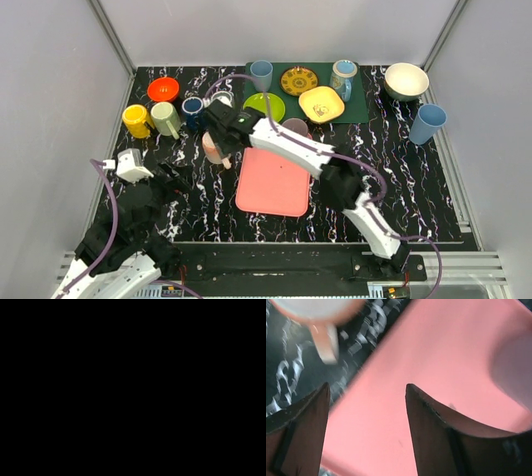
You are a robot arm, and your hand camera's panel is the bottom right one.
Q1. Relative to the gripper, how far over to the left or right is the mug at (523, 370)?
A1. I'd say 15.0cm to the right.

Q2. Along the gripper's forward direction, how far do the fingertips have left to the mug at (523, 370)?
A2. The mug at (523, 370) is 4.3cm ahead.

